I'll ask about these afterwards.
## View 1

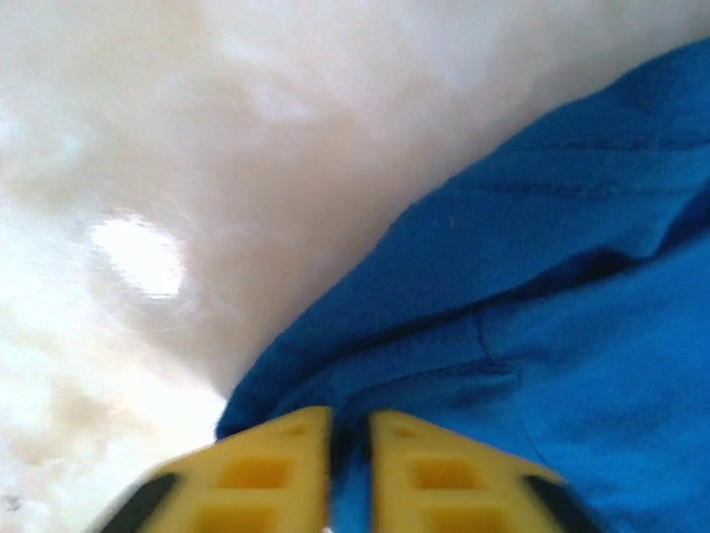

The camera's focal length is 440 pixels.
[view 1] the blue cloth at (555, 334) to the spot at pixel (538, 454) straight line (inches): 1.5
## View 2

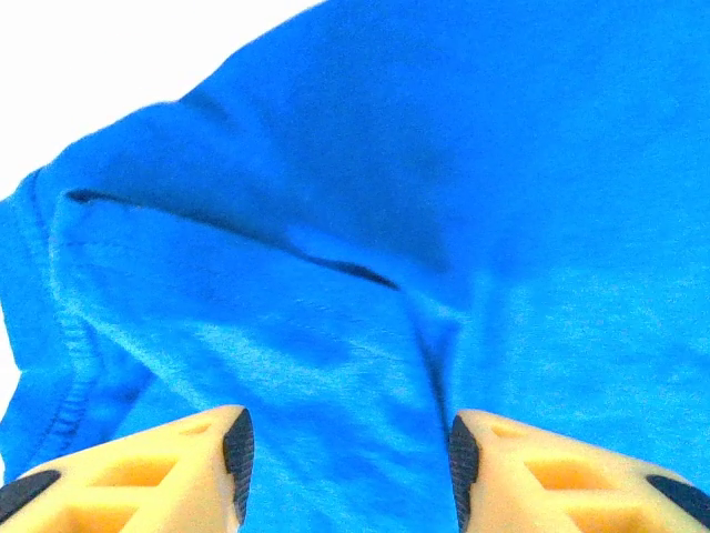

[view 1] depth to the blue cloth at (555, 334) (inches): 4.1
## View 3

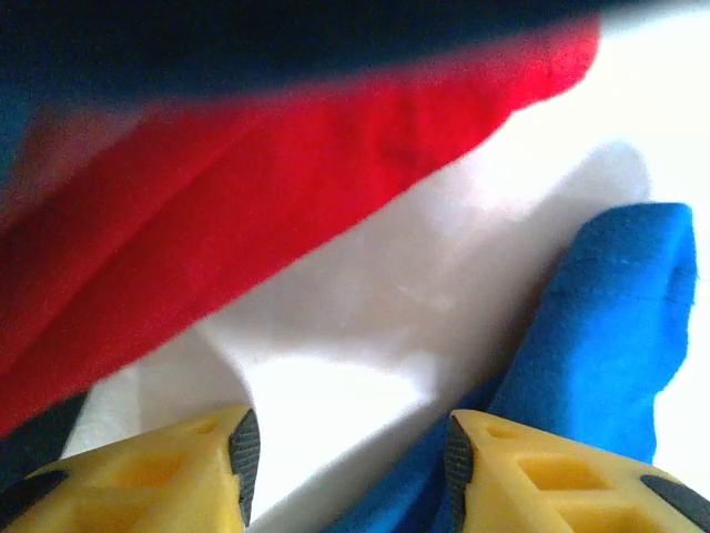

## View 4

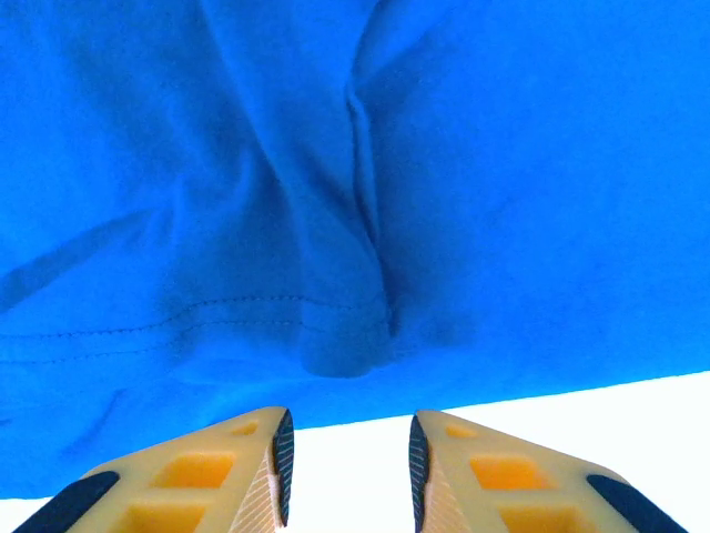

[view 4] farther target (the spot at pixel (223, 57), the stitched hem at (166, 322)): stitched hem at (166, 322)
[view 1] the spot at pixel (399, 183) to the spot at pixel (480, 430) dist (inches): 2.5
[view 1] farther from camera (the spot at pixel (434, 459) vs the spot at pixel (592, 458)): spot at pixel (592, 458)
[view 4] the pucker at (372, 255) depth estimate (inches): 4.1
